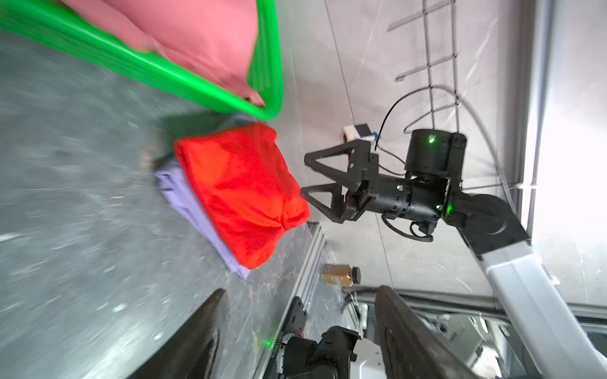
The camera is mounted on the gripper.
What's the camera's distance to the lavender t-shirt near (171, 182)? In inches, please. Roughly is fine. approx. 10 inches
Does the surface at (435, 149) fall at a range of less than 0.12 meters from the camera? no
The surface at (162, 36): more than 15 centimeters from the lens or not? yes
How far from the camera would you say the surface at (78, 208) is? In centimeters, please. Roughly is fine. approx. 20 centimeters
